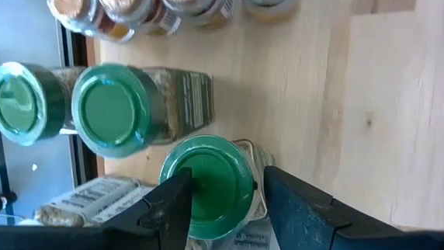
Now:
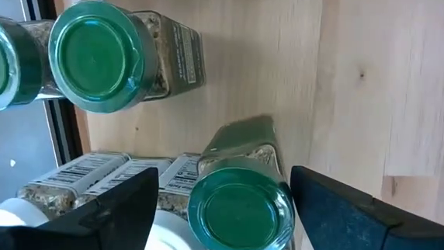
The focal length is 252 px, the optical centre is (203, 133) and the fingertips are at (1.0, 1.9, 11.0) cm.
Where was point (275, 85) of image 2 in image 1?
[280, 128]
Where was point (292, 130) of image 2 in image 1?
[295, 171]
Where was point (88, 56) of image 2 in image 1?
[103, 109]
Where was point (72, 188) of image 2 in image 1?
[82, 213]
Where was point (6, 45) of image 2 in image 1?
[37, 92]
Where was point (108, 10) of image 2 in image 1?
[123, 72]
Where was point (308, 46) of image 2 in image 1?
[313, 94]
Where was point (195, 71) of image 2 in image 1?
[204, 112]
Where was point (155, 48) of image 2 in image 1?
[163, 101]
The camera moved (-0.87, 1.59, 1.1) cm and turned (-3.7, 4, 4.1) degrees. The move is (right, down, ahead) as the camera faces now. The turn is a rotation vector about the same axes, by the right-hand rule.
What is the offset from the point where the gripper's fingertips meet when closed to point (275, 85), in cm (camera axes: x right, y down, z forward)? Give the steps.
Same point in image 1: (280, 128)
Lens distortion: small
With the camera's turn undone = (280, 128) rotated by (3.7, -4, -4.1) degrees = (260, 107)
Parallax in y = 107 − 85 = 22 px
Pixels from centre = 107 − 133 = -26 px
Depth = (focal length × move down − pixels from centre × move ahead) / parallax = (252 × 1.59 − (-26) × 1.1) / 22 = (400.68 − (-28.6)) / 22 = 429.28 / 22 = 19.5 cm
Right of the camera = (x − centre x) × depth / focal length = (275 − 203) × 19.5 / 252 = 5.6 cm
Down from the camera = (y − centre y) × depth / focal length = (85 − 133) × 19.5 / 252 = -3.7 cm
Offset = (right, down, depth) − fingertips = (5.6, -3.7, 19.5) − (1.0, 1.9, 11.0) = (4.6, -5.6, 8.5) cm
Between the fingers? no
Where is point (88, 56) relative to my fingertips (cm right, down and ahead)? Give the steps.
Same point in image 1: (103, 109)
Lens distortion: small
With the camera's turn undone = (103, 109) rotated by (3.7, -4, -4.1) degrees = (79, 100)
Parallax in y = 100 − 56 = 44 px
Pixels from centre = 100 − 133 = -33 px
Depth = (focal length × move down − pixels from centre × move ahead) / parallax = (252 × 1.59 − (-33) × 1.1) / 44 = (400.68 − (-36.3)) / 44 = 436.98 / 44 = 9.9 cm
Right of the camera = (x − centre x) × depth / focal length = (88 − 203) × 9.9 / 252 = -4.5 cm
Down from the camera = (y − centre y) × depth / focal length = (56 − 133) × 9.9 / 252 = -3.0 cm
Offset = (right, down, depth) − fingertips = (-4.5, -3.0, 9.9) − (1.0, 1.9, 11.0) = (-5.5, -4.9, -1.1) cm
Between the fingers? no
